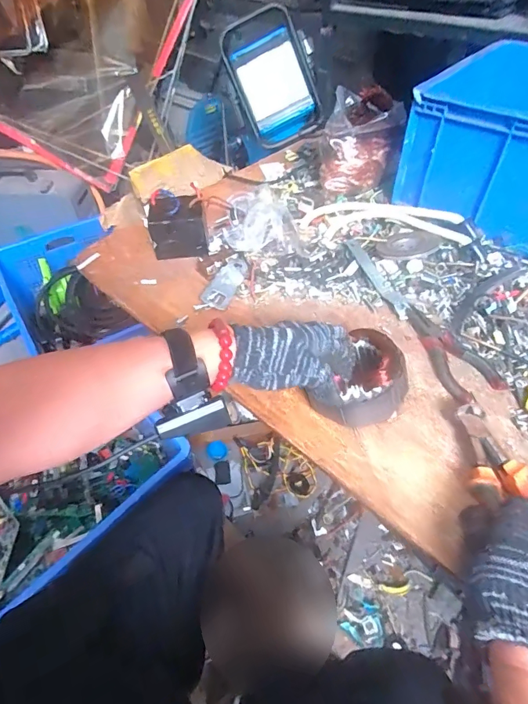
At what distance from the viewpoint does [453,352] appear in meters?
0.50

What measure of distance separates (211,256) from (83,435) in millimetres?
381

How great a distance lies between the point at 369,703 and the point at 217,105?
2239 mm

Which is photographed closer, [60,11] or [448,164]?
[448,164]

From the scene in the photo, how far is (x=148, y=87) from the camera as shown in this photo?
1464 millimetres

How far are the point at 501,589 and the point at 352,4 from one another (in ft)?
4.13

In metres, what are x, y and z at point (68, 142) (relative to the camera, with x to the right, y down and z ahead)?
(-0.713, -0.761, 1.494)

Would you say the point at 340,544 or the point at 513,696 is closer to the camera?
the point at 513,696

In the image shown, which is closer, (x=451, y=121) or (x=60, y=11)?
(x=451, y=121)

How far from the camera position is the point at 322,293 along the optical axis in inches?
23.46

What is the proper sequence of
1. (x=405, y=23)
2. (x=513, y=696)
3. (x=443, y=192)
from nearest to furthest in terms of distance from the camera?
(x=513, y=696) < (x=443, y=192) < (x=405, y=23)

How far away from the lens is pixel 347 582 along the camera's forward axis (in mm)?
1020

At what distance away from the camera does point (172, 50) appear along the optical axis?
1.46 metres

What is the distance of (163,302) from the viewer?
607mm

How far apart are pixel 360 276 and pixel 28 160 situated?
1.45m

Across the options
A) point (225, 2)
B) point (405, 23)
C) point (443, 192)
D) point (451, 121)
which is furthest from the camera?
point (225, 2)

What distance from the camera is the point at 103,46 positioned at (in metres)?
1.50

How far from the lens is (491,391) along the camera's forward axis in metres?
0.48

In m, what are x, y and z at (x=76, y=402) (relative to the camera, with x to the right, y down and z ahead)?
(-0.149, 0.040, 0.327)

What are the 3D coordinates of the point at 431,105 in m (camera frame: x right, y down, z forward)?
(0.238, -0.351, 0.584)

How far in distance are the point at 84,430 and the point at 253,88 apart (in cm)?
129.6

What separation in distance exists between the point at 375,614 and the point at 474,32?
1375mm

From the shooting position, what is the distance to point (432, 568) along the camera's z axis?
1025 millimetres
